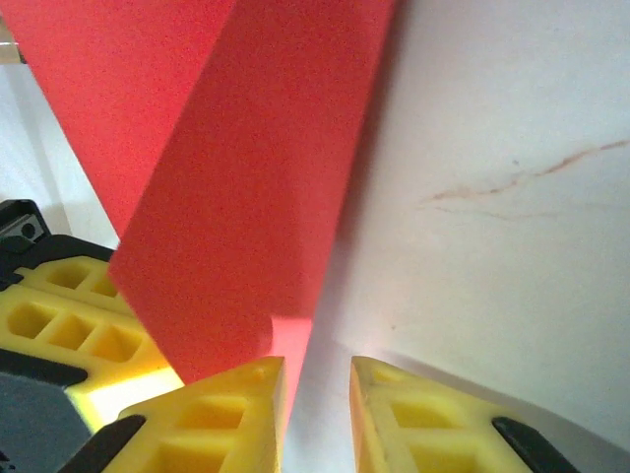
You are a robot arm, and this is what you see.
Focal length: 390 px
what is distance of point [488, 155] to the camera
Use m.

0.067 m

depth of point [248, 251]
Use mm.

93 mm

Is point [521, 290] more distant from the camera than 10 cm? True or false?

false

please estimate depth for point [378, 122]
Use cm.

8.3 cm

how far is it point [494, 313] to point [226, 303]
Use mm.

62 mm

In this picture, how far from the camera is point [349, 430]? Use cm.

13.0 cm

